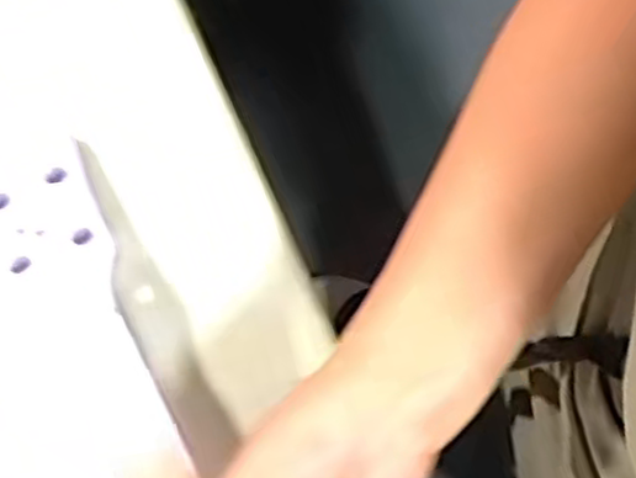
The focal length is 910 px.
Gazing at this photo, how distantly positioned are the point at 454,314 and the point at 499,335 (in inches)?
0.76

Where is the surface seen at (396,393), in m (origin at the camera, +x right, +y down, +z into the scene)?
(0.029, 0.057, 0.334)

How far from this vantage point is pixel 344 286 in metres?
1.194

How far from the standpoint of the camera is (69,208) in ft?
1.423

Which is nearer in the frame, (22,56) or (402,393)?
(402,393)

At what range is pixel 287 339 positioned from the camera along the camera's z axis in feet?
1.493

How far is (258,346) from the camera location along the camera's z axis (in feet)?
1.487

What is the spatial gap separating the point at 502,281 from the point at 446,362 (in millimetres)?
36

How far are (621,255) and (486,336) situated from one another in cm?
9.5

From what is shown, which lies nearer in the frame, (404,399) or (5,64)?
(404,399)

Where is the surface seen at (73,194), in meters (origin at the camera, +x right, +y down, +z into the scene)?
(-0.119, -0.022, 0.439)

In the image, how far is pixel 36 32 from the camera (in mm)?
528

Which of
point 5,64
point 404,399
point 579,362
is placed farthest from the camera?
point 5,64

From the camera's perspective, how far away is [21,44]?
52.7cm

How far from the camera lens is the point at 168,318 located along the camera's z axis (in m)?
0.451

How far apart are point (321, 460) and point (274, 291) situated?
0.464 ft

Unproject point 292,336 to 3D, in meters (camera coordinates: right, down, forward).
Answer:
(-0.013, 0.050, 0.456)

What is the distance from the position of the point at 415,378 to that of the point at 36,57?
323 mm

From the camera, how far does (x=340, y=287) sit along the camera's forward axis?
3.900 ft

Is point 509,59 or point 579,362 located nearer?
point 509,59

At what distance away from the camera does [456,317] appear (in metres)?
0.335

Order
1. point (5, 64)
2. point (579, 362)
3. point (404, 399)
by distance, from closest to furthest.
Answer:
point (404, 399), point (579, 362), point (5, 64)
